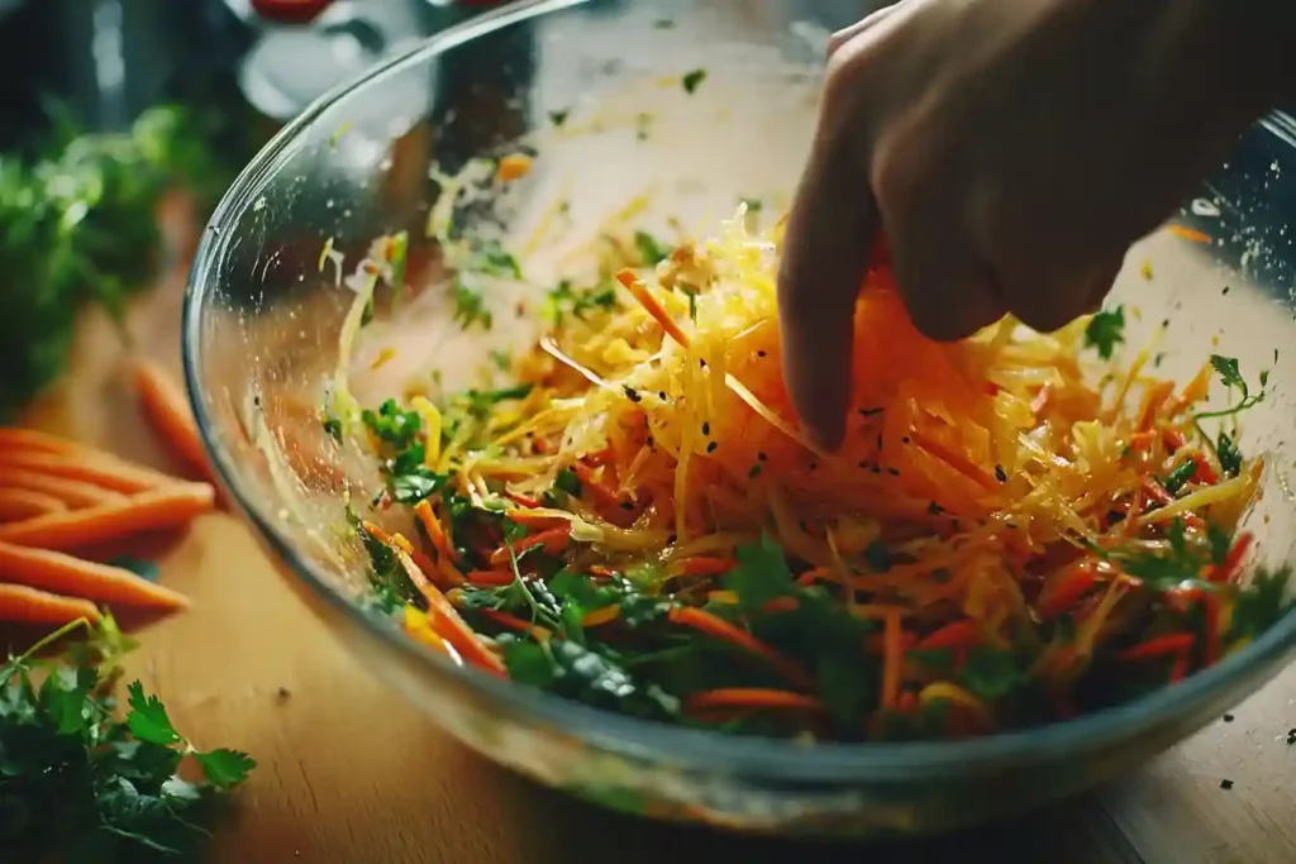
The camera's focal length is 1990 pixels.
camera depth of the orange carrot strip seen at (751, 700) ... 46.5 centimeters
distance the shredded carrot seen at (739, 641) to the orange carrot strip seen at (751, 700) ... 1.6 centimeters
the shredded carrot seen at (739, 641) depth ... 47.5 centimeters
